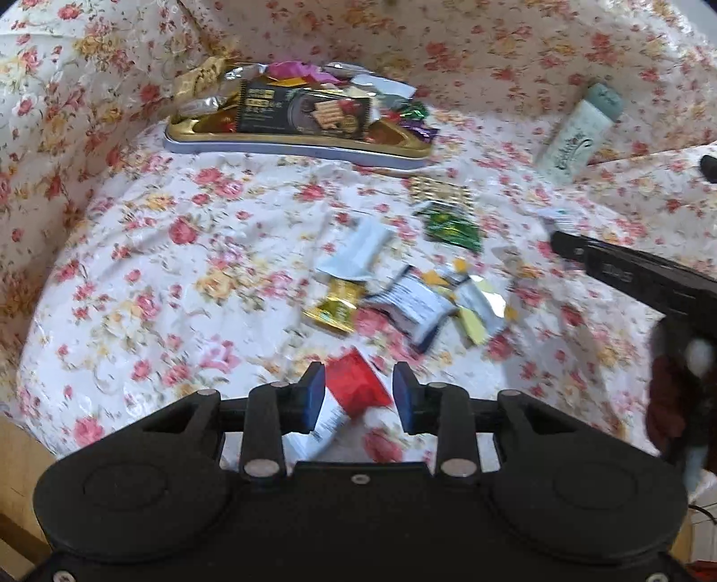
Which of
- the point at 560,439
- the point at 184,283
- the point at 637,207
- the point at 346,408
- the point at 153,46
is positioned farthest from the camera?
the point at 637,207

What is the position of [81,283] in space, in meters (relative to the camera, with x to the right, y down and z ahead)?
(-0.227, -0.007, 0.200)

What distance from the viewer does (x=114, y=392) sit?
17.2 cm

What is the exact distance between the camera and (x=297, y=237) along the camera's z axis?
274mm

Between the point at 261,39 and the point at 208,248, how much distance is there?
1.135ft

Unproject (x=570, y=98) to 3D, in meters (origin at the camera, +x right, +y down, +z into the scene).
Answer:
(0.331, -0.307, 0.387)

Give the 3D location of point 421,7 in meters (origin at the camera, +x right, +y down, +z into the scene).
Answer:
(0.075, -0.354, 0.298)

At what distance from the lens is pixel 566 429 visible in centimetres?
7.0

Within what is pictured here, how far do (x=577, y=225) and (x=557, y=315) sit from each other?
18.1 cm

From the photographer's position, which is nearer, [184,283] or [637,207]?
[184,283]

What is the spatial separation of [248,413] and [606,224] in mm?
536

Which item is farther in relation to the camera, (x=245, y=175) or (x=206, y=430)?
(x=245, y=175)

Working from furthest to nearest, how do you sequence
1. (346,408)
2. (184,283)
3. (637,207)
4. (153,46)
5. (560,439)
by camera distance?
(637,207), (153,46), (184,283), (346,408), (560,439)

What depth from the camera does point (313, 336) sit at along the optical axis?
0.231m

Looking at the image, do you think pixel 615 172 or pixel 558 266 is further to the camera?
pixel 615 172

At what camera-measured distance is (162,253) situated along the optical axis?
0.768 feet

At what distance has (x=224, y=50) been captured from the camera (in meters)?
0.354

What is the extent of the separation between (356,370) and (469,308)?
4.06 inches

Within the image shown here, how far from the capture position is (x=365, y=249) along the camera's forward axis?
0.839 ft

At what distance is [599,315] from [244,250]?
36.6 cm

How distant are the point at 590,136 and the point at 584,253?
1.067ft

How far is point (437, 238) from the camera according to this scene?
0.310 m

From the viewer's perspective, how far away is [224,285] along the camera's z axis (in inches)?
9.22
